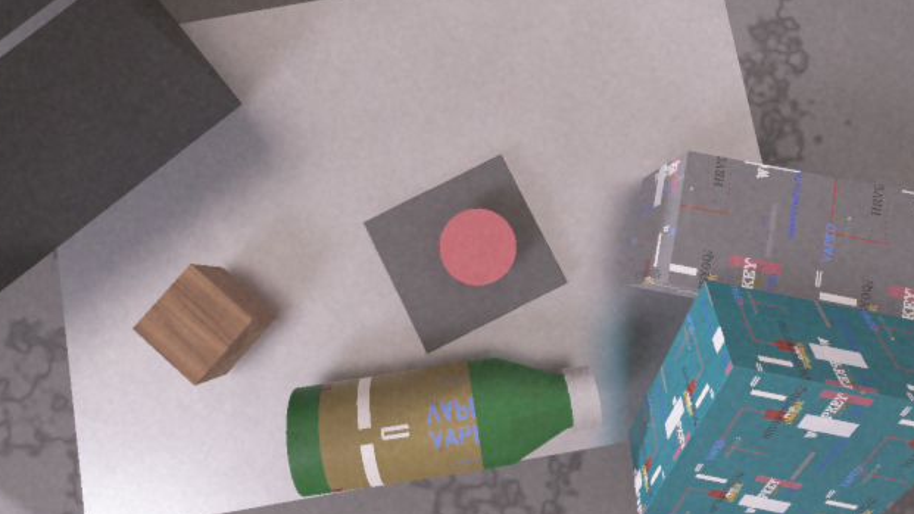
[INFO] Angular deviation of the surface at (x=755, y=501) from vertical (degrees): 48
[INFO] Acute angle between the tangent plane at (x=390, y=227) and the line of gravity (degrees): 90
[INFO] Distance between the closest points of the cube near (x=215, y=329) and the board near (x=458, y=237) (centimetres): 6.4
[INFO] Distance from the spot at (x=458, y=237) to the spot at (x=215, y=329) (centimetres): 12.5
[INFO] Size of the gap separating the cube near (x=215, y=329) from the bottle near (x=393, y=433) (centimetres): 3.5
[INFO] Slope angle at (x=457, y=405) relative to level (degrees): 22
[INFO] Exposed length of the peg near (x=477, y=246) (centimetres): 1.6
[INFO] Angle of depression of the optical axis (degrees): 87
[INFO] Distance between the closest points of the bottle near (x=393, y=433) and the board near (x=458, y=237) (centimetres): 0.9
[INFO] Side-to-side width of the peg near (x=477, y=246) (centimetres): 3.9
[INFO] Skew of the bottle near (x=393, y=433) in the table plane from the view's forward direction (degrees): 79
